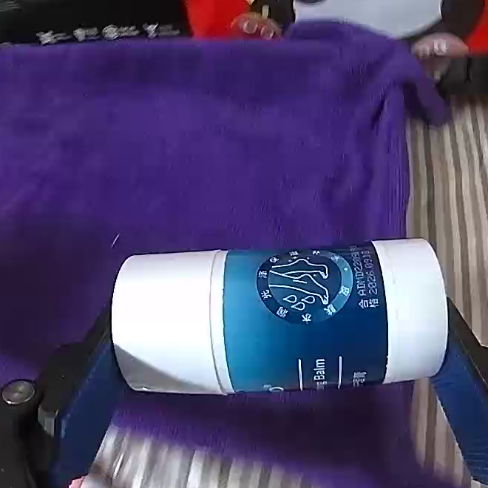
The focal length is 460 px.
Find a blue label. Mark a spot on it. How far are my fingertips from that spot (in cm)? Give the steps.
Where the fingertips would meet: pixel (285, 307), depth ≈ 12.9 cm
Blue label: pixel (303, 316), depth ≈ 9.4 cm
Forward = object depth - fingertip depth = 9.4 - 12.9 = -3.5 cm
Right of the fingertips ≈ 0.3 cm
Down from the fingertips ≈ -0.8 cm
Straight-line distance = √(forward² + right² + down²) = √((-3.5)² + 0.3² + (-0.8)²) = 3.6 cm
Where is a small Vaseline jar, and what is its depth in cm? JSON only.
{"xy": [200, 322], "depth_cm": 9.4}
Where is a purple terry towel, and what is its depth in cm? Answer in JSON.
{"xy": [44, 165], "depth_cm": 25.6}
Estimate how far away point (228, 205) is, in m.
0.228
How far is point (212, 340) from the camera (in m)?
0.093
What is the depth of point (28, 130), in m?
0.278
